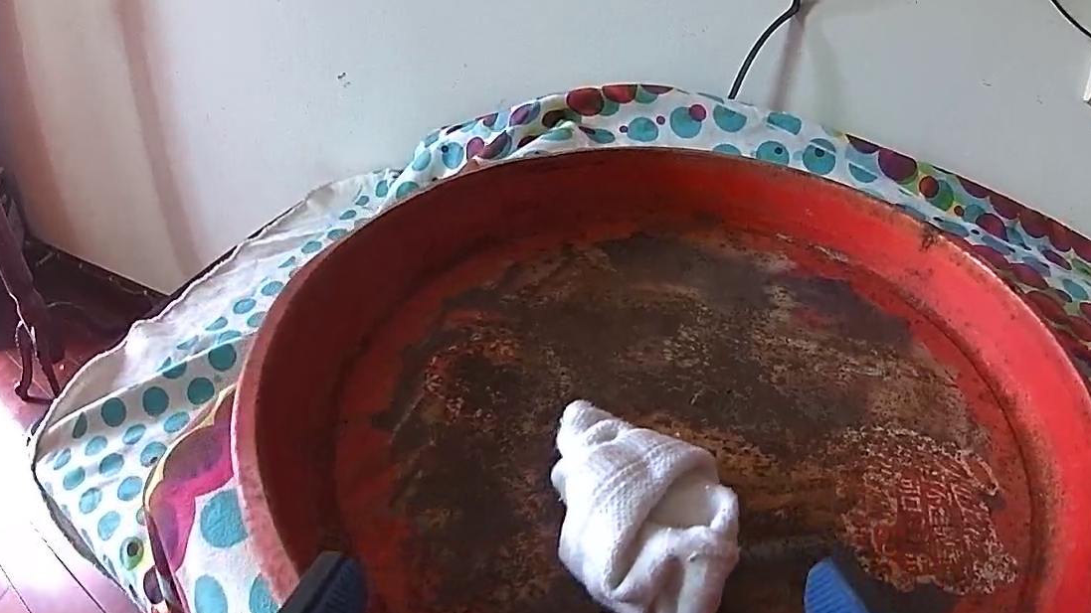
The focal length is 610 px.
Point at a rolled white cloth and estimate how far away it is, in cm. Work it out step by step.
Location: (645, 519)
Endpoints: (559, 496), (733, 567)
Span in pixels = sqrt((733 - 559)^2 + (567 - 496)^2) = 188 px
Real span: about 4.9 cm
Depth = focal length * real span / span in pixels = 610 * 4.9 / 188 = 15.9 cm
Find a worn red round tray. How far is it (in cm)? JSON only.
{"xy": [1073, 414], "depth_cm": 19.1}
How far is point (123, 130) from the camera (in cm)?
85.0
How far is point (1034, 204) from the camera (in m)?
0.406
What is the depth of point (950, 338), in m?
0.269
